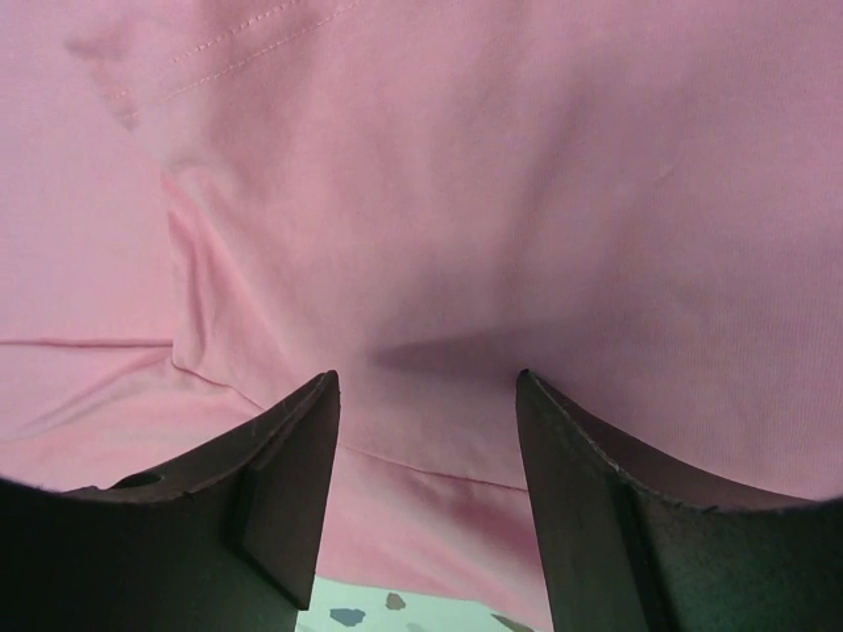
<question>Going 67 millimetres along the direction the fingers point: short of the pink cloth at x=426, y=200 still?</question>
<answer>nope</answer>
